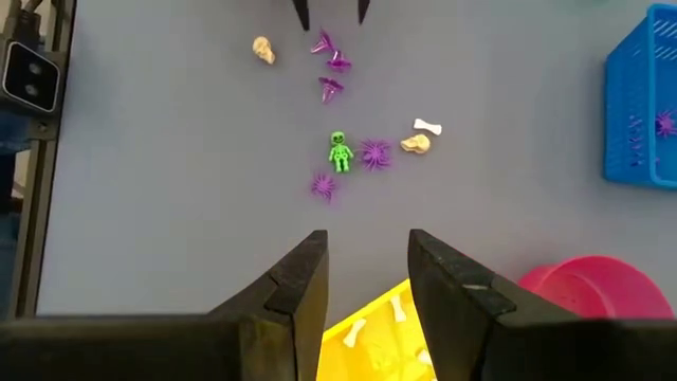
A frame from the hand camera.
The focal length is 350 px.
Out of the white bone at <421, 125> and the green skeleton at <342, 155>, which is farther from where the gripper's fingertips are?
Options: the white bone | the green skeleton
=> the white bone
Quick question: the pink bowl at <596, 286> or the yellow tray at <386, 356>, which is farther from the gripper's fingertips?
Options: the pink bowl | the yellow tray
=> the pink bowl
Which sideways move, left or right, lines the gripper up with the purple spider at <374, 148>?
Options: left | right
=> right
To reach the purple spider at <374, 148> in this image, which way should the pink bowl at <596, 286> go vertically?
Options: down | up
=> up
